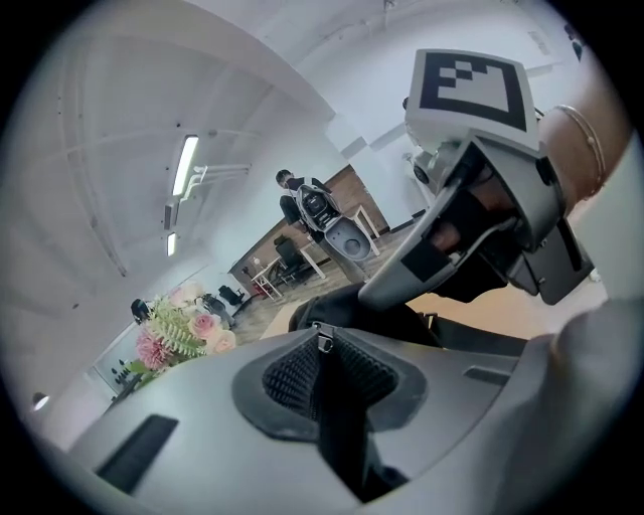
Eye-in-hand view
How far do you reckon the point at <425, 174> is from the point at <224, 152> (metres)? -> Roughly 3.51 meters.
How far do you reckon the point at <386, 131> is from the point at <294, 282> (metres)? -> Roughly 3.60 meters.
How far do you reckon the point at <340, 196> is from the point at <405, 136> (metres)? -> Roughly 1.47 meters.
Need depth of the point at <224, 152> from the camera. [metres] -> Roughly 2.30 meters.
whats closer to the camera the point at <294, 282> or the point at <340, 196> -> The point at <340, 196>.
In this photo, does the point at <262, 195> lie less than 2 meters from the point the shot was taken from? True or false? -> False.
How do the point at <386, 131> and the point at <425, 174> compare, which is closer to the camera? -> The point at <425, 174>.
